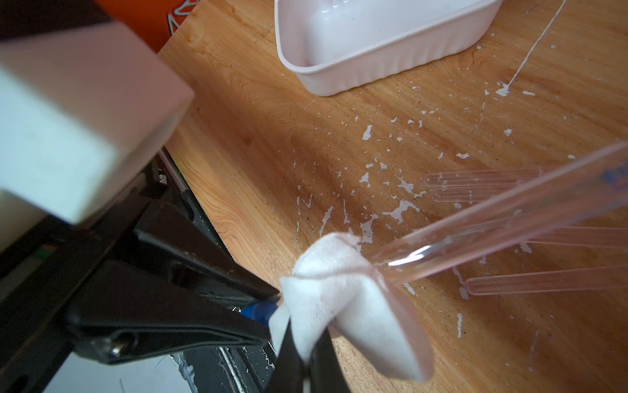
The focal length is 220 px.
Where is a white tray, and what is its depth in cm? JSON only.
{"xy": [345, 43], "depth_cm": 31.0}
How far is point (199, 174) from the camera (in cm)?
35.2
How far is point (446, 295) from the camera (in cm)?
20.6
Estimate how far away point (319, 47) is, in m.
0.323
